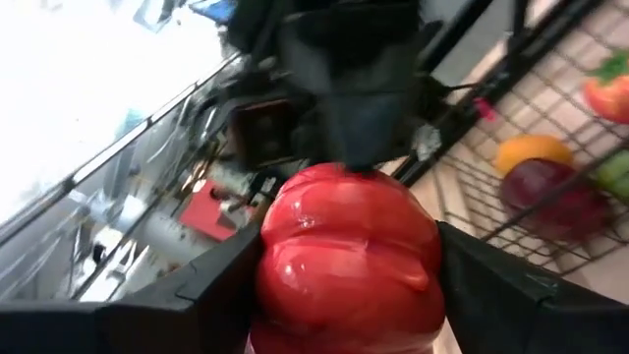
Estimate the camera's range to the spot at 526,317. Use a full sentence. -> The distance between the lens and the spot at 526,317 is 61 mm.
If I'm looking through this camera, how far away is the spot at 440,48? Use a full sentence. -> The camera is separated from the spot at 440,48 by 815 mm.
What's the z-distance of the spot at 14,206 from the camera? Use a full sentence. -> The camera sees the spot at 14,206 at a depth of 2938 mm.
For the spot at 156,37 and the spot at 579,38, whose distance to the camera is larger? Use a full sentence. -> From the camera's viewpoint, the farther of the spot at 156,37 and the spot at 579,38 is the spot at 156,37.
